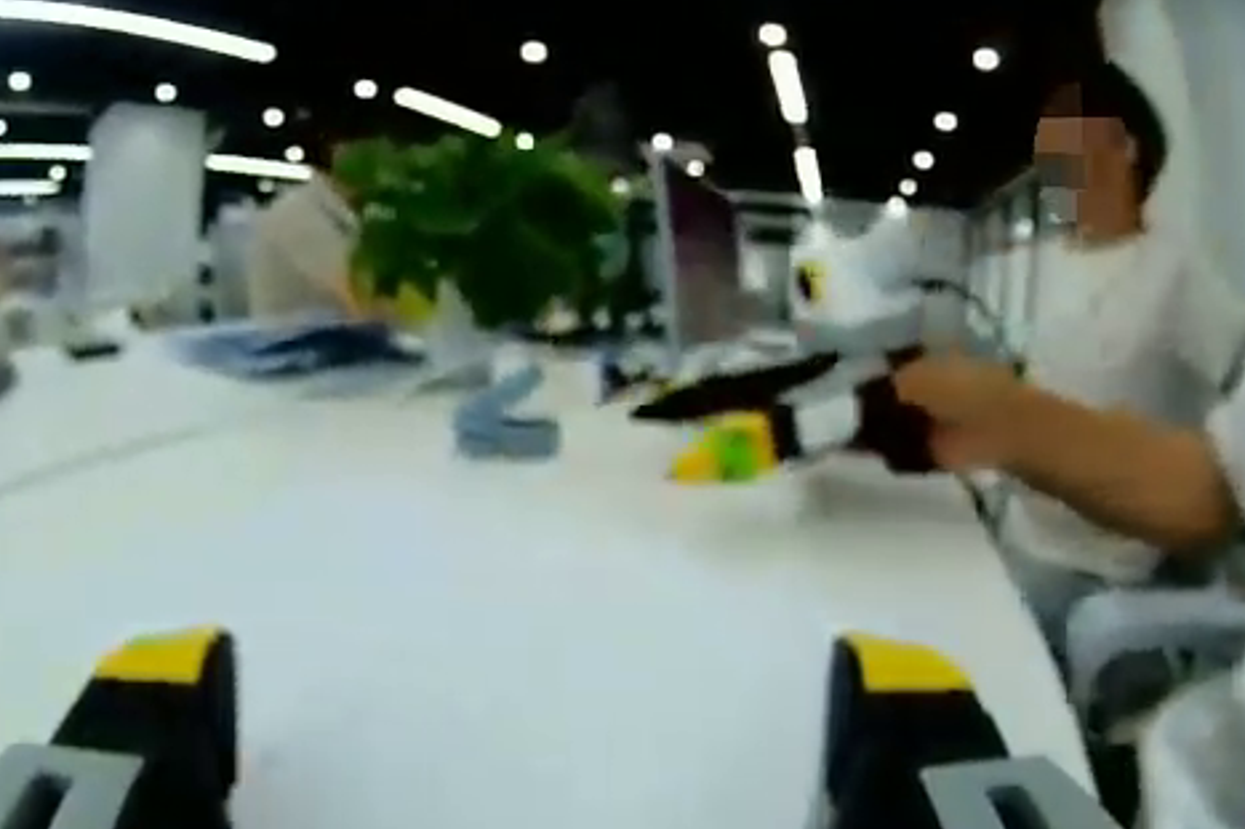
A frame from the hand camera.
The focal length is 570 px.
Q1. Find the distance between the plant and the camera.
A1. approx. 491 millimeters

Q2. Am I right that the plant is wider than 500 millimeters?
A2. nope

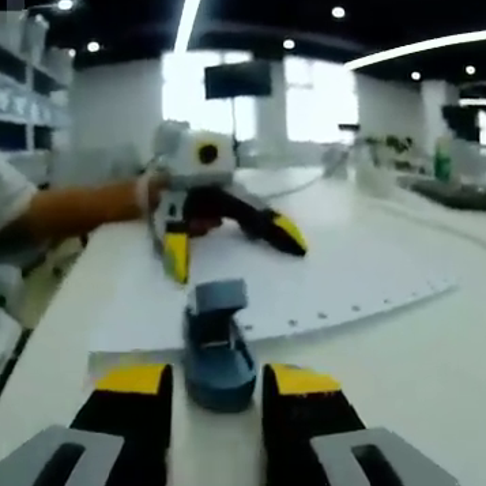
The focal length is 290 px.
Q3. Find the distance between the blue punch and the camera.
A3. approx. 110 millimeters

